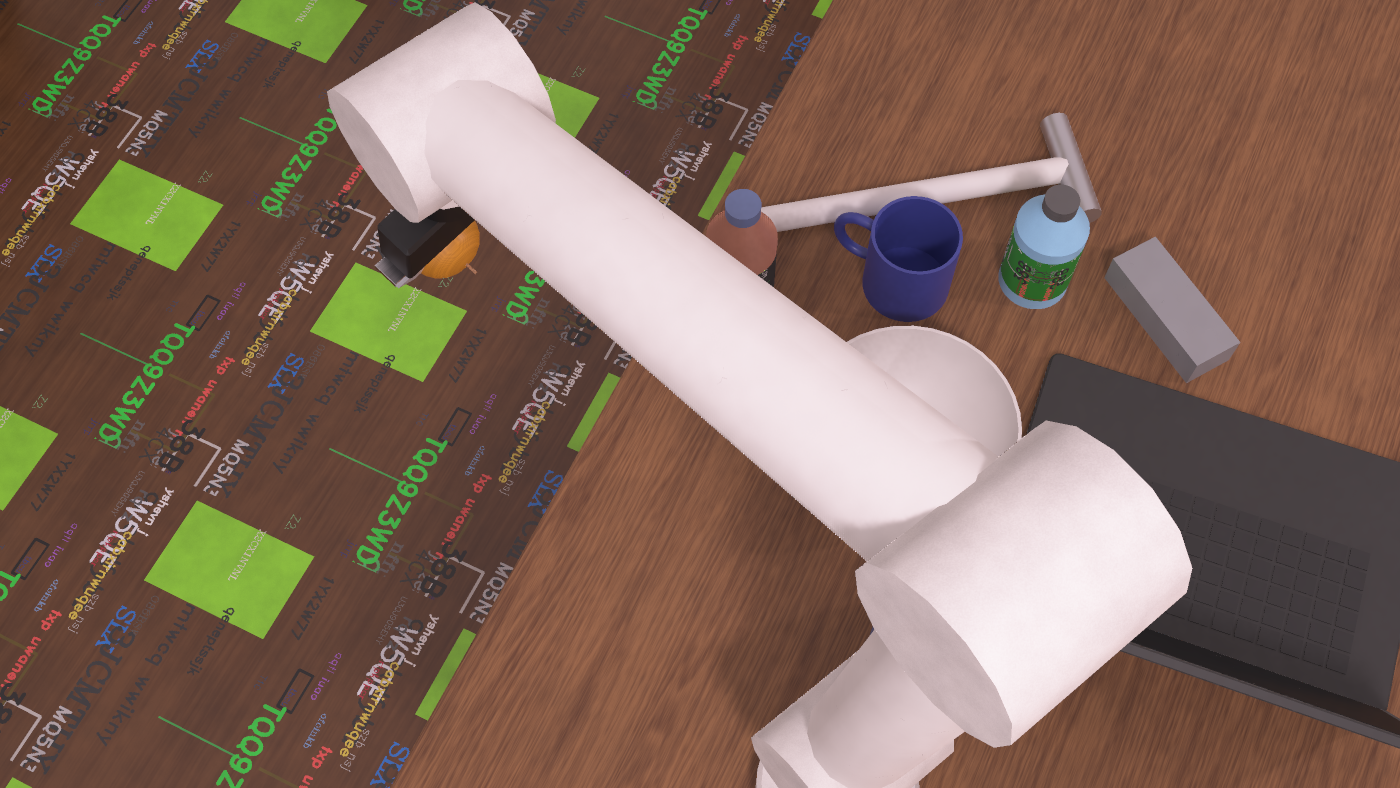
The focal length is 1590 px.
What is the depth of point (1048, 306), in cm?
145.5
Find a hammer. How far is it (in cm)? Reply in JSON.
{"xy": [958, 185], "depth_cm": 148.5}
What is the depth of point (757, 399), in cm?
74.8
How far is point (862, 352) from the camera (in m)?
1.39
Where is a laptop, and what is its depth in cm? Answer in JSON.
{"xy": [1258, 546], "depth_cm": 134.1}
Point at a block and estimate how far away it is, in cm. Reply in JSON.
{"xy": [1171, 309], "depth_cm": 141.6}
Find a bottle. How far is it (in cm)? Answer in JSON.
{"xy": [1044, 248], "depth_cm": 136.9}
